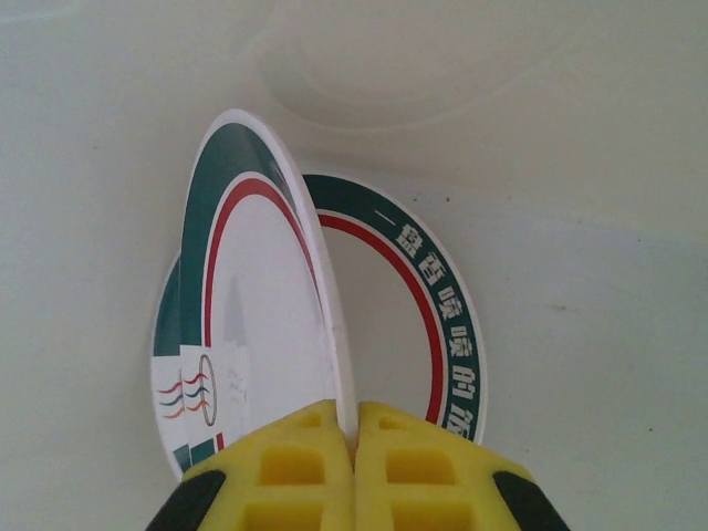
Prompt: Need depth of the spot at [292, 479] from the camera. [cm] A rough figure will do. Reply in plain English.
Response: Roughly 7 cm.

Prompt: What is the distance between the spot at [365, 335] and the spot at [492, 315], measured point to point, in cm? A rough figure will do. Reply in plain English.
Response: approx 6 cm

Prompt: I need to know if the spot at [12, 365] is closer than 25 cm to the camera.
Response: yes

